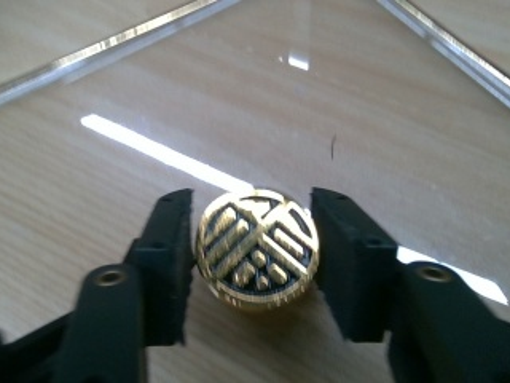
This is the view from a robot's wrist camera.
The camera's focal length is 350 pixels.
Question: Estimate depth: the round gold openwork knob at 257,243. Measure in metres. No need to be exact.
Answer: Close to 0.08 metres.

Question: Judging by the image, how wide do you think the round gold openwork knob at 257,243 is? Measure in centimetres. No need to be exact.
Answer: Best guess: 3 centimetres.

